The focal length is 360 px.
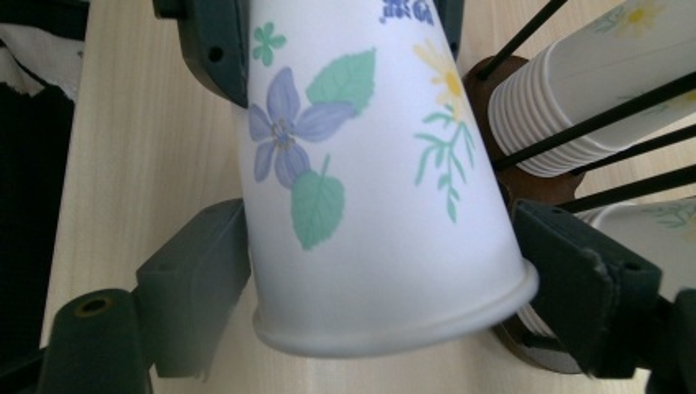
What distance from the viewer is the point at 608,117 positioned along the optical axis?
157mm

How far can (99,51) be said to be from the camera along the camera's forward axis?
7.08 inches

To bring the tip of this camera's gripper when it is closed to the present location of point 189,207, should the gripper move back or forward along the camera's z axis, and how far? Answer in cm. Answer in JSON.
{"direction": "forward", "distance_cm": 6.2}

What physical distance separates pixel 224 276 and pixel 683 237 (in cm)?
16.0

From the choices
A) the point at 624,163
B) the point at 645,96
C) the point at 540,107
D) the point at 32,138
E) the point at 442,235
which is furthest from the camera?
the point at 624,163

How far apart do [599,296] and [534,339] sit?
5.88 inches

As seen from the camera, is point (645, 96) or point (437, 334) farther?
point (645, 96)

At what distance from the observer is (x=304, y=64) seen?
2.61 inches

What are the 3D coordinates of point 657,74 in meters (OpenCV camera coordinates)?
(0.130, -0.051, 0.149)

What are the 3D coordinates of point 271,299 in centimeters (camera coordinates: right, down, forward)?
(-1.5, 2.1, 7.3)

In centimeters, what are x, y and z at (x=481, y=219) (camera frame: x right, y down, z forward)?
(2.6, 0.4, 6.9)

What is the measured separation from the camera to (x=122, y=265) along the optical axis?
15.9 cm

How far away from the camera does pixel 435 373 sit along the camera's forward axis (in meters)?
0.189

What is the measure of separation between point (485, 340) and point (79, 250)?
0.210 metres

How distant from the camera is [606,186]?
0.265 meters

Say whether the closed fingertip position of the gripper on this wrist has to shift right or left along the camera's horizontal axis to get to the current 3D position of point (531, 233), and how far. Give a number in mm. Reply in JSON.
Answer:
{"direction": "right", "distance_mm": 35}

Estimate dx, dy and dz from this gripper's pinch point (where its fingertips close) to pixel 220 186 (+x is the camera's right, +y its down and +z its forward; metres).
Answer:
(-0.073, -0.012, 0.069)

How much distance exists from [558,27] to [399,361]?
29.5 centimetres

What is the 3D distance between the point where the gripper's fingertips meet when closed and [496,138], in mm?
149

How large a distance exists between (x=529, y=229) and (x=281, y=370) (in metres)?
0.134

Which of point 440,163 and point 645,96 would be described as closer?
point 440,163

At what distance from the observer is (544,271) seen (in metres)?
0.080

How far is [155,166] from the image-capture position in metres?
0.174

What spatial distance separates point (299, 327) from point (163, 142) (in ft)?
0.484

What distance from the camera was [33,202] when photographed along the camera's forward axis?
0.214 metres

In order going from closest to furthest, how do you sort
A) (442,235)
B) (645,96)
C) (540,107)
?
(442,235) → (645,96) → (540,107)

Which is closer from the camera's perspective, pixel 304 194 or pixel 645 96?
pixel 304 194
